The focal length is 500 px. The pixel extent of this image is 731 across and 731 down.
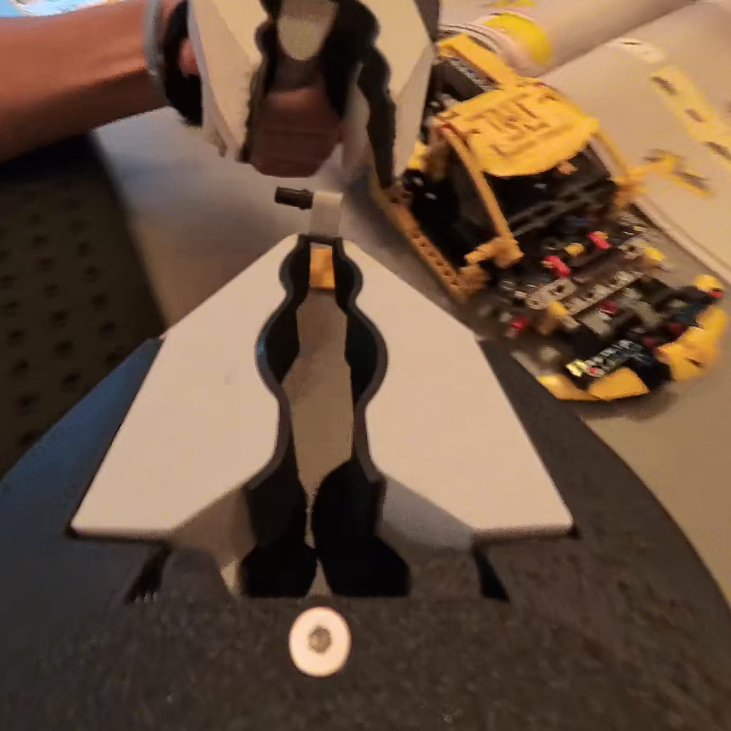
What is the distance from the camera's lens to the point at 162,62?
0.239 meters

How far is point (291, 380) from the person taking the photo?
27.2cm

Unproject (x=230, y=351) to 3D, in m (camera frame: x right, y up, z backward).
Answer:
(-0.025, 0.004, -0.091)

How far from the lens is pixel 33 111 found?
0.907ft

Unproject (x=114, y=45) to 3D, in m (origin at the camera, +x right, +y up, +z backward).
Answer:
(-0.149, 0.192, -0.263)

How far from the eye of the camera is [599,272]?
0.260m

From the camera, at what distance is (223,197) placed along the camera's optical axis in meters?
0.327

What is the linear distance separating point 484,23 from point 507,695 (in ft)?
1.379

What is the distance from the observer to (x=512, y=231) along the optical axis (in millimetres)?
257

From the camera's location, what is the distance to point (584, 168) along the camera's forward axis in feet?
0.902

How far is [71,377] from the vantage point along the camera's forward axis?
0.830 ft

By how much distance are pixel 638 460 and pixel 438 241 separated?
6.06 inches

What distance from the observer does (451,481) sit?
0.074 m

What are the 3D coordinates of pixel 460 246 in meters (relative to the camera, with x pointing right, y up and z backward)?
(0.056, 0.074, -0.297)

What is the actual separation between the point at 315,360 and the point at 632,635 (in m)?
0.226
